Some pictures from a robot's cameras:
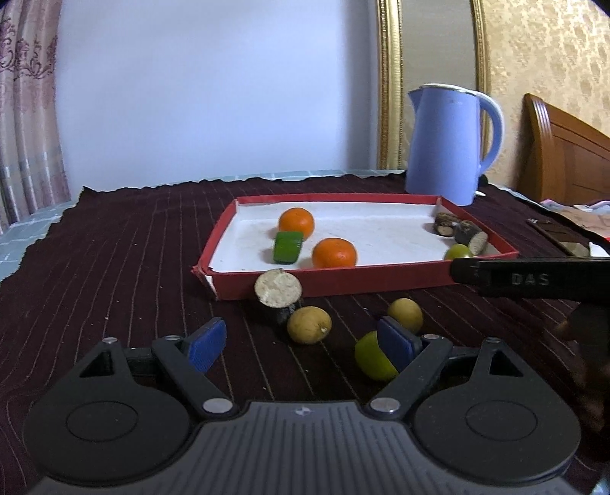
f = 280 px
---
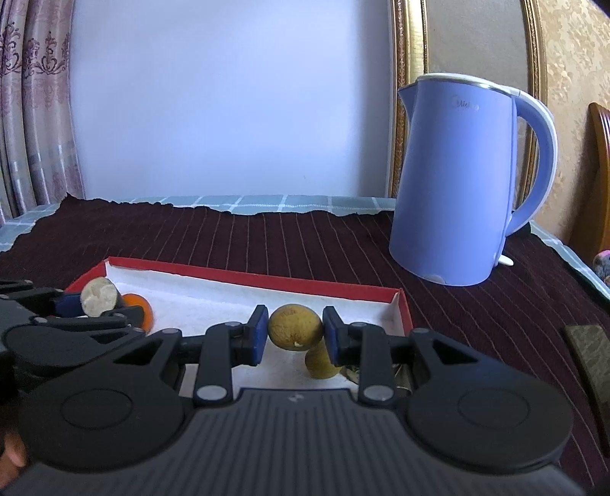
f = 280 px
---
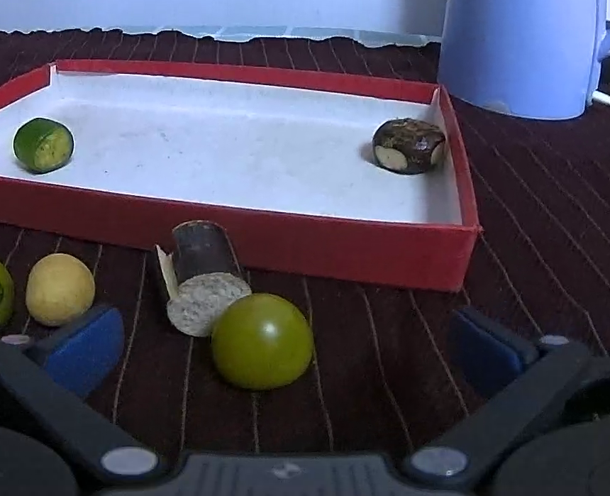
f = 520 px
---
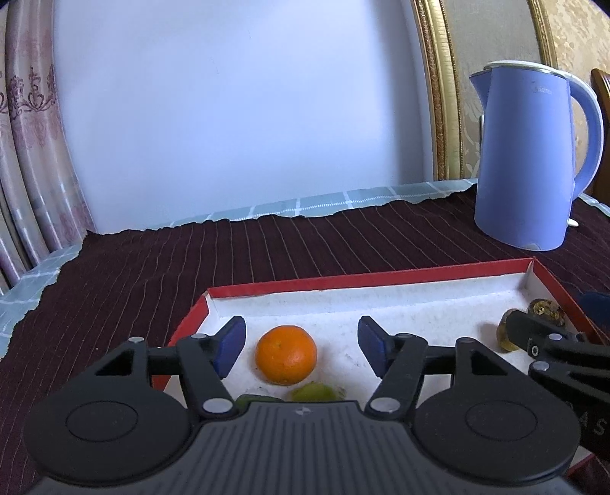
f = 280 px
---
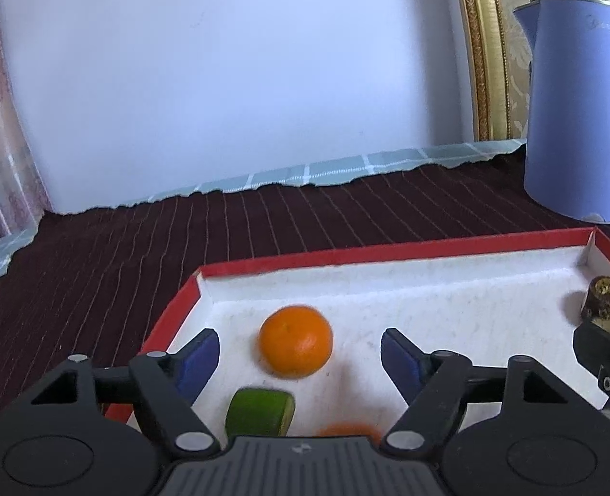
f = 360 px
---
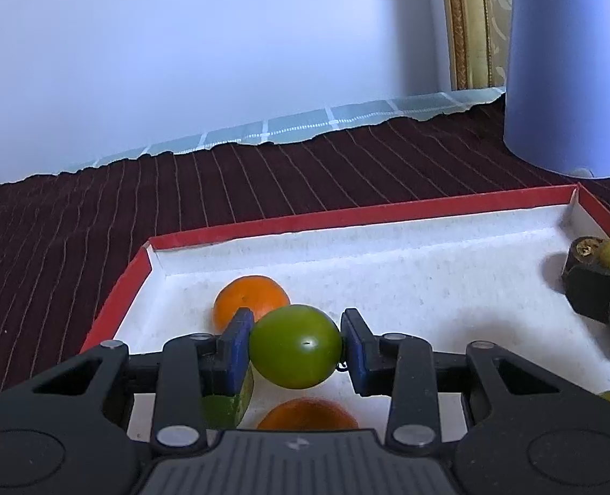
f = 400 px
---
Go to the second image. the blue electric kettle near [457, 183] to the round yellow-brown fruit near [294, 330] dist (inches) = 9.5
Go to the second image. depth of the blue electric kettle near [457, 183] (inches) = 10.3
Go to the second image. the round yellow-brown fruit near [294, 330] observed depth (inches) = 5.0
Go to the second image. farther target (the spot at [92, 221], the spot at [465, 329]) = spot at [92, 221]
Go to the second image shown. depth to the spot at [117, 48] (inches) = 27.4
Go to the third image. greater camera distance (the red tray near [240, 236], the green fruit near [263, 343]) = red tray
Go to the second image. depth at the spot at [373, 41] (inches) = 22.9
